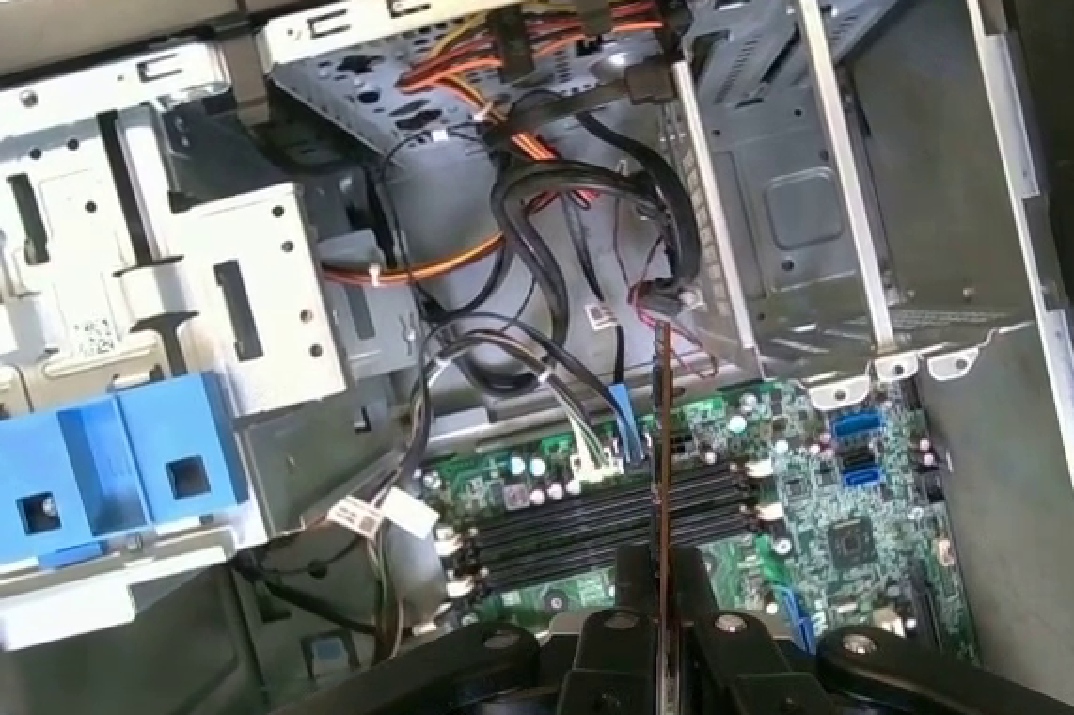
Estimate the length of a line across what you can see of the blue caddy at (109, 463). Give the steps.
True size ≈ 3.9 cm
Edges: (93, 399), (127, 534)
Size in the image = √((127 − 93)² + (534 − 399)²) = 139 px
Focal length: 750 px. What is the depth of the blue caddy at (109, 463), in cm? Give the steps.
Distance from the camera = focal length × true size ÷ size in the image = 750 × 3.9 ÷ 139 = 21.0 cm
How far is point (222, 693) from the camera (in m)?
0.346
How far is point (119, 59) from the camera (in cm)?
20.0
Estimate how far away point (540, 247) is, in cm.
29.8
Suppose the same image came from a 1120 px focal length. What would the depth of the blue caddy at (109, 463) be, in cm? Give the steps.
Distance from the camera = focal length × true size ÷ size in the image = 1120 × 3.9 ÷ 139 = 31.4 cm
